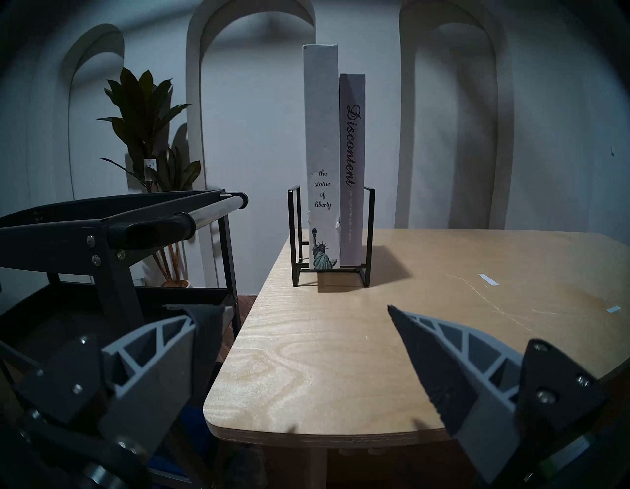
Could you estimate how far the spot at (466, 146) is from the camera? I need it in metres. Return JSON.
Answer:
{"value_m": 1.526}
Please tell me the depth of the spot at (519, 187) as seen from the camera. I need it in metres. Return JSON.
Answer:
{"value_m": 1.394}
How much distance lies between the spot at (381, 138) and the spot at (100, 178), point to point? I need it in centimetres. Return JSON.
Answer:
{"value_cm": 209.3}
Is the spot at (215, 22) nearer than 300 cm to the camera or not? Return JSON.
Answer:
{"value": true}
